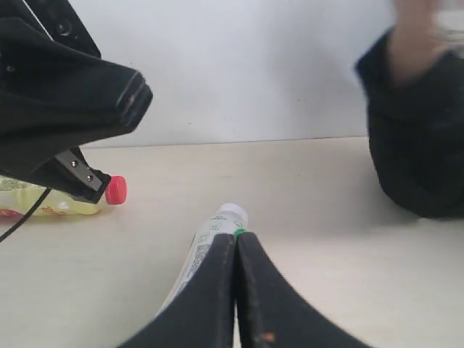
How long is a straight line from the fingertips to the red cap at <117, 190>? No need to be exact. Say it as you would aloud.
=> Sixteen inches
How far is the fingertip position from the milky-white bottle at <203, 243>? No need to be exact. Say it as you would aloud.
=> Nine inches
